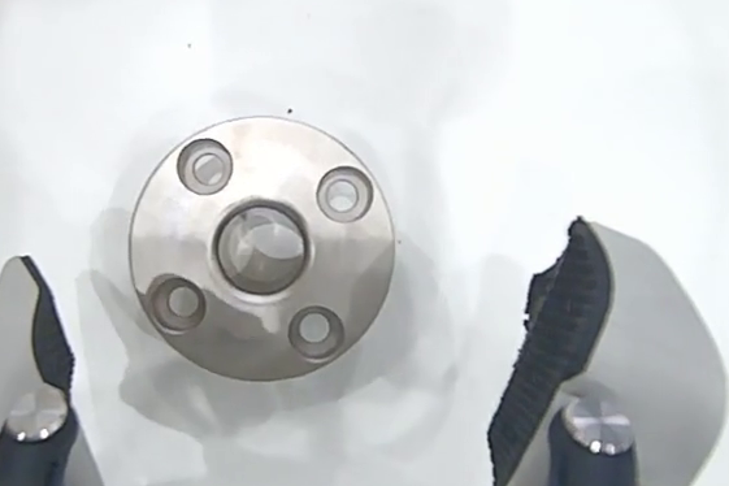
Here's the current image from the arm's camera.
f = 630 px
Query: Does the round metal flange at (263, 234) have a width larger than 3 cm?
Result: yes
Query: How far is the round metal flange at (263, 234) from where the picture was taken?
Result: around 13.4 cm
